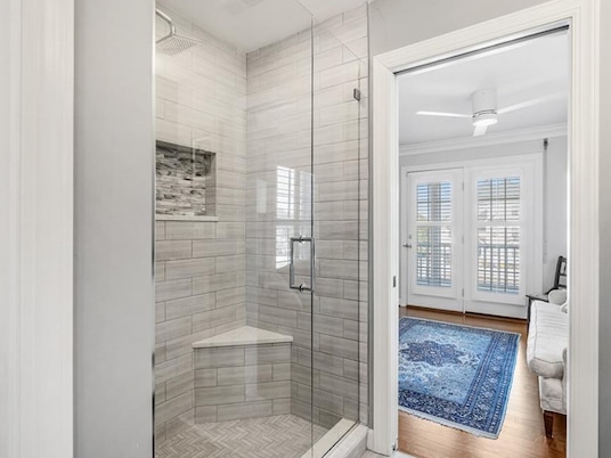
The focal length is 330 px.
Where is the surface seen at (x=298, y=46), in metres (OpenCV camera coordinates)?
(-0.04, -1.14, 2.05)

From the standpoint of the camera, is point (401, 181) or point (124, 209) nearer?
point (124, 209)

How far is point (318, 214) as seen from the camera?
2026 millimetres

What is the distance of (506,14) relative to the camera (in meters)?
1.41

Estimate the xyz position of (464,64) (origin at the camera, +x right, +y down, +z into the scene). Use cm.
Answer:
(129, -133, 255)

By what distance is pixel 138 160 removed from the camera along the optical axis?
84 cm

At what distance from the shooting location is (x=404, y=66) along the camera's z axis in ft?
5.60

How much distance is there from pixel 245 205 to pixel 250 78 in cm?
85

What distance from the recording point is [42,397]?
2.21 ft

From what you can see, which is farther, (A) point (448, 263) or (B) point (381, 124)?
(A) point (448, 263)

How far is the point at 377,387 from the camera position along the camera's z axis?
179cm

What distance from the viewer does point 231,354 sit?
2081 millimetres

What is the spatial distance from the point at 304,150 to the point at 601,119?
4.71 ft

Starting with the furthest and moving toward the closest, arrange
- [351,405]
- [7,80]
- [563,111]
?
[563,111] → [351,405] → [7,80]

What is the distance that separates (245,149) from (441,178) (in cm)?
373

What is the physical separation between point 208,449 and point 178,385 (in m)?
0.37

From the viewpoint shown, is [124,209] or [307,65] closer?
[124,209]

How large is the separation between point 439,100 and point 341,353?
2756 millimetres

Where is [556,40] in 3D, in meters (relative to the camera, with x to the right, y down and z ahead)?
(1.78, -1.33, 2.19)

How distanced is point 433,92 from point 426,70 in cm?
162

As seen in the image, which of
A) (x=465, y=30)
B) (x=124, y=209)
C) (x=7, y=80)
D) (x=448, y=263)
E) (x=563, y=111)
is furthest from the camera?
(x=448, y=263)

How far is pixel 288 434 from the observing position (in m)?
1.91

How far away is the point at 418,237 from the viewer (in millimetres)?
5216
